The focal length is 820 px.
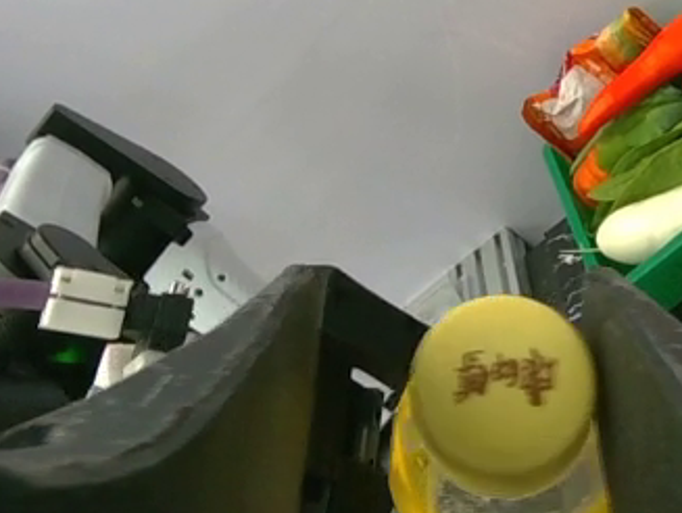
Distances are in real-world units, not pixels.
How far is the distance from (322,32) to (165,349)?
587 mm

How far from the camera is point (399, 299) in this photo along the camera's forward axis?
37.77 inches

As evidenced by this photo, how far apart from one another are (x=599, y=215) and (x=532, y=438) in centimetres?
58.9

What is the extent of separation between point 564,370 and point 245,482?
57 millimetres

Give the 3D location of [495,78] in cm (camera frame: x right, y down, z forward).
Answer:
(15.0, -17.3, 77.3)

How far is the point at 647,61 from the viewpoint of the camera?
650 mm

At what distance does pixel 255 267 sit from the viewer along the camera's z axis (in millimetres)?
942

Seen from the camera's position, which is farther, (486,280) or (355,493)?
(486,280)

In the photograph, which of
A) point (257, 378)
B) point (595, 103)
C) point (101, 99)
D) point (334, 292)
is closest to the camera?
point (257, 378)

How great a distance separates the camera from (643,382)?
0.089 meters

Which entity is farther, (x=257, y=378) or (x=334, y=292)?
(x=334, y=292)

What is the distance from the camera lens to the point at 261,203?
0.884 meters

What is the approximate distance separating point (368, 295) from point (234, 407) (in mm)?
187

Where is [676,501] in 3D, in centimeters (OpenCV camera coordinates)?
(3.2, 2.3, 7.6)

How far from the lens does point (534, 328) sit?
13.1 cm

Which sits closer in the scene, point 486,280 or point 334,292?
point 334,292

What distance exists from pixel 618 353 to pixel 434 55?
27.33 inches

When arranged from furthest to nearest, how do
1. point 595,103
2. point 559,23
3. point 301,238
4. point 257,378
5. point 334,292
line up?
1. point 301,238
2. point 559,23
3. point 595,103
4. point 334,292
5. point 257,378

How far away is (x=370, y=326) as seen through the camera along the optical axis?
275mm

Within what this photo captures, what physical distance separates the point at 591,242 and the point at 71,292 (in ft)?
1.691

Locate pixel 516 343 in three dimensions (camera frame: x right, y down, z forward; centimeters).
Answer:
(2.8, 1.4, 13.1)

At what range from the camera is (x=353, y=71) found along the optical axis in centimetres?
78.1

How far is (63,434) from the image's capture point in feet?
0.269
